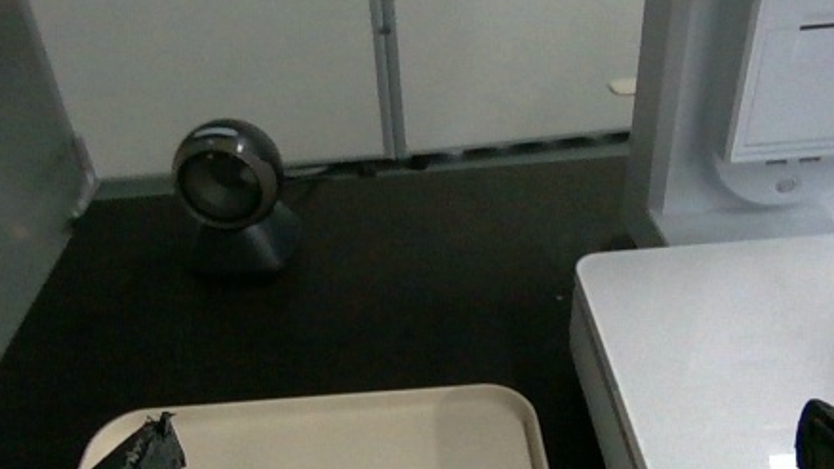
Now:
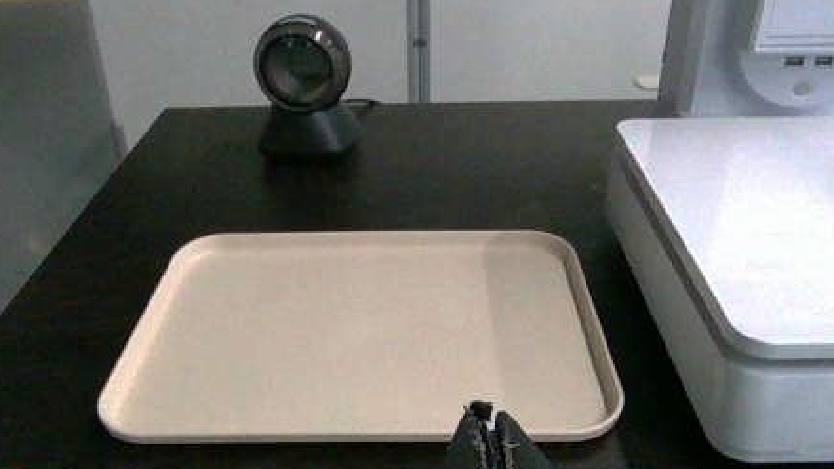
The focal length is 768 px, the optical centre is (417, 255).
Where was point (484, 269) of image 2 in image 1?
[435, 442]
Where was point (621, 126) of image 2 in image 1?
[581, 268]
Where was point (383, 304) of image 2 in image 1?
out of view
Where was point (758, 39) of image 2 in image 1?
[735, 147]
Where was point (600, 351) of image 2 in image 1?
out of view
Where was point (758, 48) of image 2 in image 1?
[735, 157]
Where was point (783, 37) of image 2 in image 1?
[763, 144]
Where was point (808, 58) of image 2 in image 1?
[791, 159]
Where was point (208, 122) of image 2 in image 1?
[137, 223]
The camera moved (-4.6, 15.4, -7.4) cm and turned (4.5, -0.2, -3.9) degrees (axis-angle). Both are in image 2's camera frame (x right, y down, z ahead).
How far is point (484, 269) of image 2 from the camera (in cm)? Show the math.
Match in image 1: (435, 442)
Lens distortion: small
Corrected for the turn = (435, 442) rotated by (-4.5, 0.2, 3.9) degrees = (423, 508)
Parallax in y = 508 - 269 = 239 px
Pixels from centre = 508 - 255 = 253 px
Depth = (focal length · move down - pixels from centre · move ahead) / parallax = (768 · 15.4 - 253 · (-7.4)) / 239 = (11827.2 - (-1872.2)) / 239 = 13699.4 / 239 = 57.3 cm
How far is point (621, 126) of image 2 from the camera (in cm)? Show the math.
Match in image 1: (581, 268)
Lens distortion: small
Corrected for the turn = (581, 268) rotated by (-4.5, 0.2, 3.9) degrees = (581, 340)
Parallax in y = 340 - 126 = 214 px
Pixels from centre = 340 - 255 = 85 px
Depth = (focal length · move down - pixels from centre · move ahead) / parallax = (768 · 15.4 - 85 · (-7.4)) / 214 = (11827.2 - (-629)) / 214 = 12456.2 / 214 = 58.2 cm
